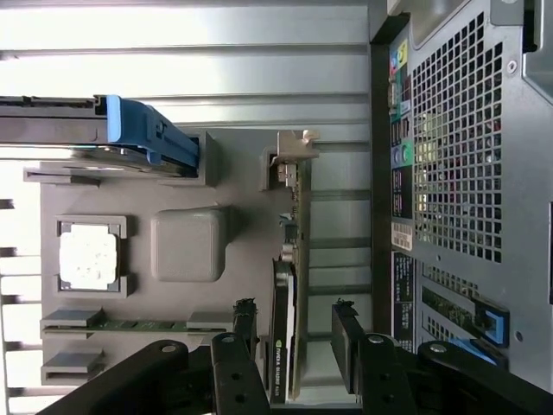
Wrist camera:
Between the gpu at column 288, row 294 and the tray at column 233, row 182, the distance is 4.3 inches.
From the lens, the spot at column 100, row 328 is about 9.9 inches away.
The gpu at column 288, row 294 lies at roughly 8.0 inches from the camera.
